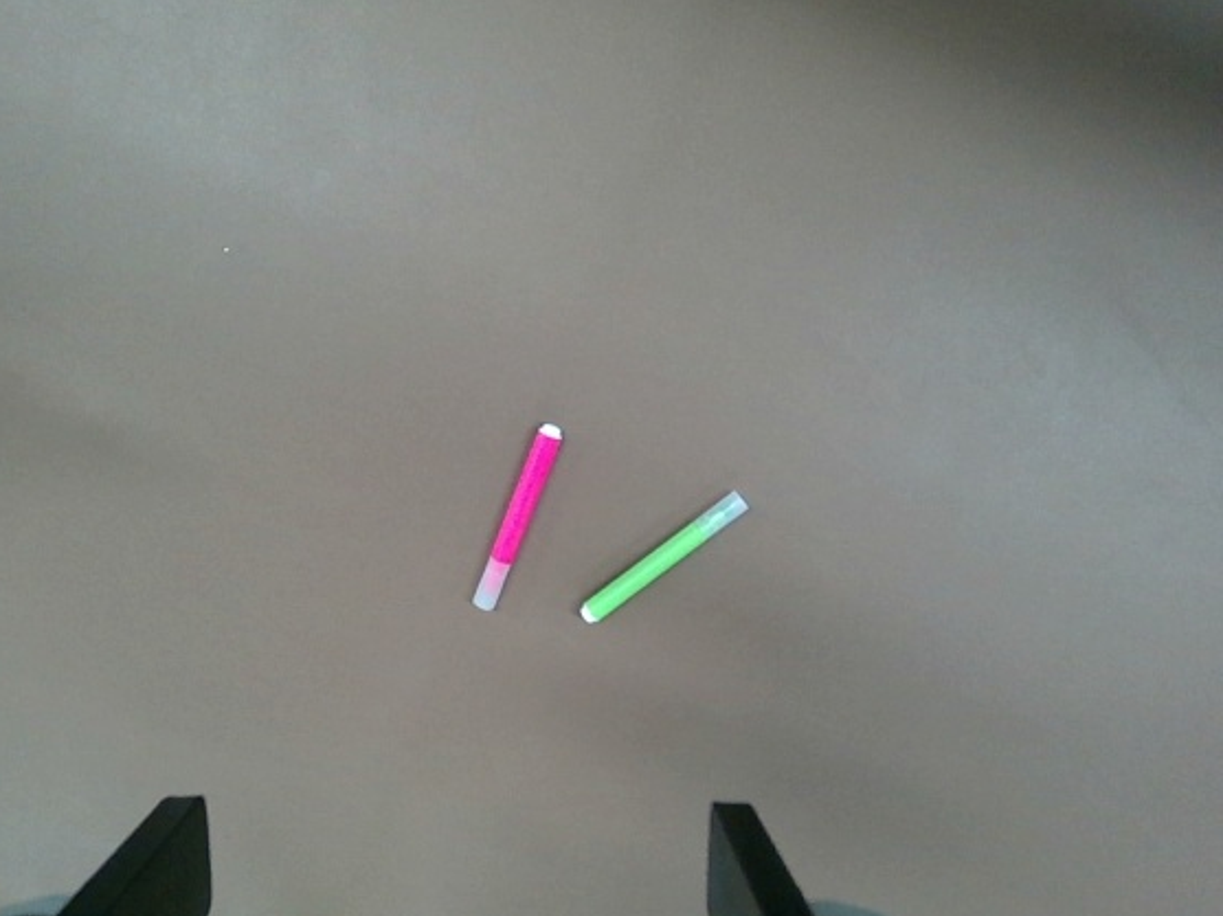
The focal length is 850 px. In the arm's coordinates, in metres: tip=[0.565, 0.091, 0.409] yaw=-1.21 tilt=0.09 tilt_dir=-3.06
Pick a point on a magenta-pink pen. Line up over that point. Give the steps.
Magenta-pink pen: at (543, 455)
Going straight down, the gripper lands at: (519, 477)
Error right in the image ~ 0.016 m
Error up in the image ~ 0.015 m
Image right, in the arm's axes = (cos(yaw), sin(yaw)) = (cos(-1.21), sin(-1.21)) = (0.353, -0.936)
Image up, in the arm's axes = (-sin(yaw), cos(yaw)) = (0.936, 0.353)
Move = error right * image right + error up * image up = 0.016 * (0.353, -0.936) + 0.015 * (0.936, 0.353) = (0.020, -0.010) m
Goal = tip + move = (0.565, 0.091) + (0.020, -0.010) = (0.585, 0.081) m
Length of the move = sqrt(0.020**2 + (-0.010)**2) = 0.022 m
Lined up already (within 0.02 m)? 0.022 >= 0.02, so no
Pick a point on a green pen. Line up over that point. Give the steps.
Green pen: at (688, 541)
Going straight down, the gripper lands at: (519, 477)
Error right in the image ~ 0.112 m
Error up in the image ~ -0.043 m
Image right, in the arm's axes = (cos(yaw), sin(yaw)) = (cos(-1.21), sin(-1.21)) = (0.353, -0.936)
Image up, in the arm's axes = (-sin(yaw), cos(yaw)) = (0.936, 0.353)
Move = error right * image right + error up * image up = 0.112 * (0.353, -0.936) + (-0.043) * (0.936, 0.353) = (-0.001, -0.120) m
Goal = tip + move = (0.565, 0.091) + (-0.001, -0.120) = (0.564, -0.029) m
Length of the move = sqrt((-0.001)**2 + (-0.120)**2) = 0.120 m
Lined up already (within 0.02 m)? 0.120 >= 0.02, so no
